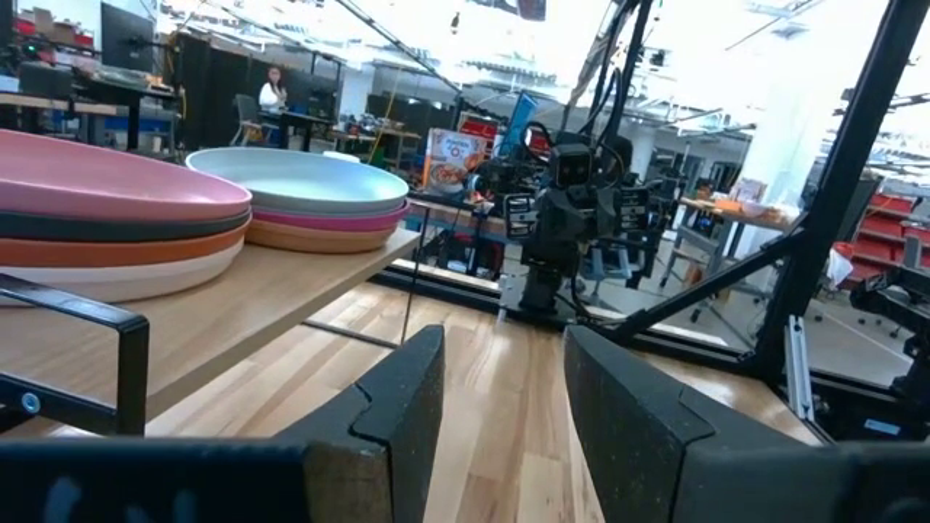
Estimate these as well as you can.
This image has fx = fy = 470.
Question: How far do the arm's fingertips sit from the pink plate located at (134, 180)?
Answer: The pink plate located at (134, 180) sits 35.5 centimetres from the gripper's fingertips.

